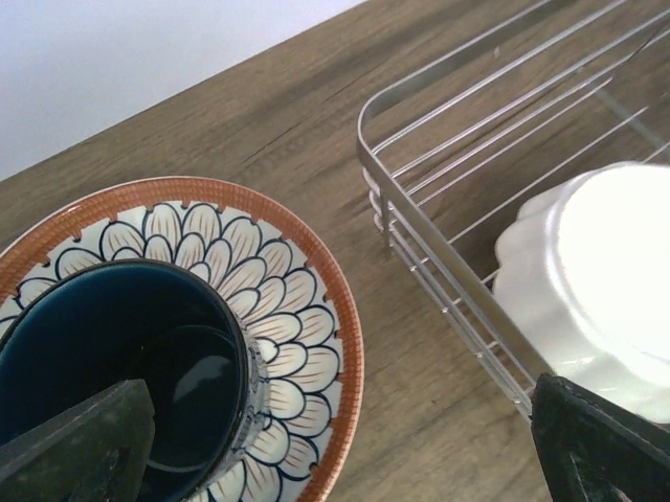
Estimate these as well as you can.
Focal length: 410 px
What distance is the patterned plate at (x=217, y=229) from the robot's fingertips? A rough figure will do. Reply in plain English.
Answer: Distance is 17 cm.
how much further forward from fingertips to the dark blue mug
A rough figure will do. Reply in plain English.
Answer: About 8 cm.
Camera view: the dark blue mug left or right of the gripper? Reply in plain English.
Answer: Left, I think.
